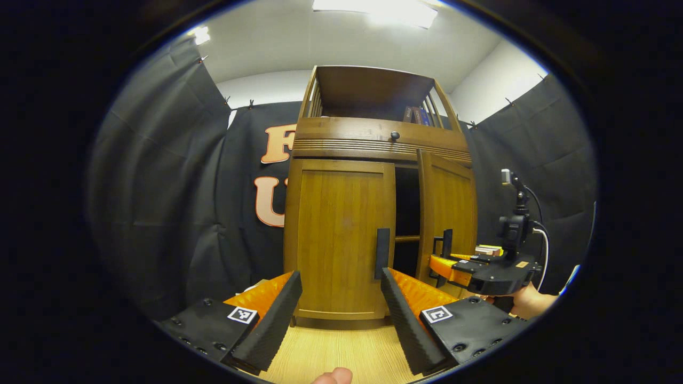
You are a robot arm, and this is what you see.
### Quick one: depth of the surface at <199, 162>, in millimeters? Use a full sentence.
The surface at <199, 162> sits 693 millimeters from the camera.

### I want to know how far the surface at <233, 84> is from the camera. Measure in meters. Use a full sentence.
The camera is separated from the surface at <233, 84> by 1.444 meters.

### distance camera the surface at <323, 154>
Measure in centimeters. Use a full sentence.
The surface at <323, 154> appears at a camera distance of 43.9 centimeters.

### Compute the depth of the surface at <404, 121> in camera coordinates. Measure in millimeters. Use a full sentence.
Looking through the camera, the surface at <404, 121> is about 663 millimeters away.

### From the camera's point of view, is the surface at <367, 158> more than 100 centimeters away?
No.

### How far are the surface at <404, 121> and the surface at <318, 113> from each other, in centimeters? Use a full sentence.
Measured point to point, the surface at <404, 121> and the surface at <318, 113> are 40.3 centimeters apart.

